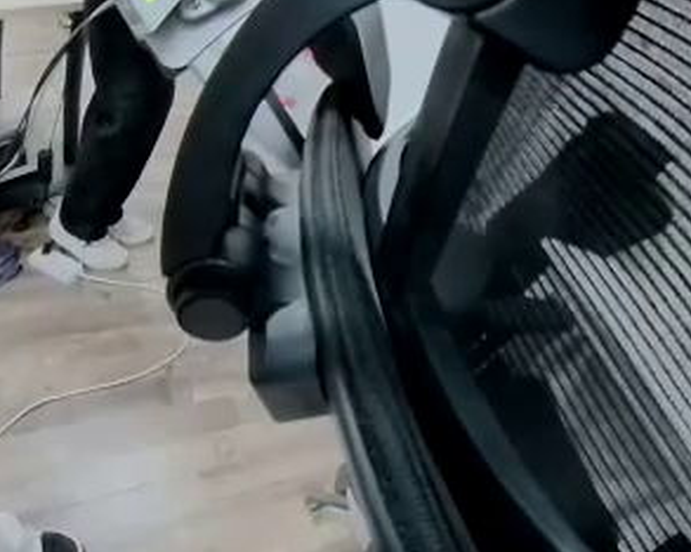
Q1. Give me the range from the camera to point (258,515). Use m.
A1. Looks like 0.744 metres.

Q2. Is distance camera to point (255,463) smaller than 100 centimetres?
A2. Yep.

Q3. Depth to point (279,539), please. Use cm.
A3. Maybe 71.4 centimetres.

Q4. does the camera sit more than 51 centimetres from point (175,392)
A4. Yep.

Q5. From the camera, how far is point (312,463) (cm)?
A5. It's roughly 88.4 centimetres from the lens.

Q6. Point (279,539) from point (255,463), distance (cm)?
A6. roughly 19.8 centimetres

